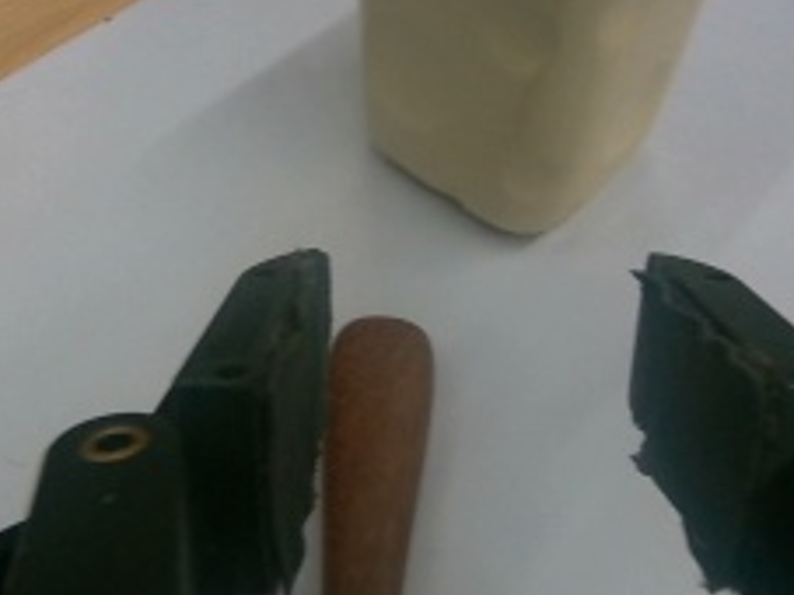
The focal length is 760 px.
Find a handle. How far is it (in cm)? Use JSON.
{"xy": [379, 355], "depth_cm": 20.6}
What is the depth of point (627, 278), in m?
0.244
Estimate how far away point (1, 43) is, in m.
0.327
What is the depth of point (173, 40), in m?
0.301
